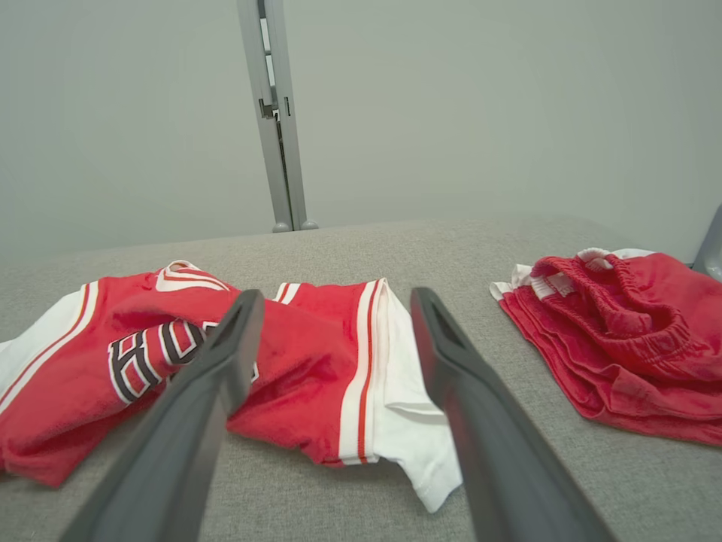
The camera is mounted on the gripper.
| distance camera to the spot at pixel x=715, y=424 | 22 cm |
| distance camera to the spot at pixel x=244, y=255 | 43 cm |
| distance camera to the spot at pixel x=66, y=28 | 61 cm |
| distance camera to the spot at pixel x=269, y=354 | 21 cm |
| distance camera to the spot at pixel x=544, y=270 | 31 cm |
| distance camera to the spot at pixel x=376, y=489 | 20 cm |
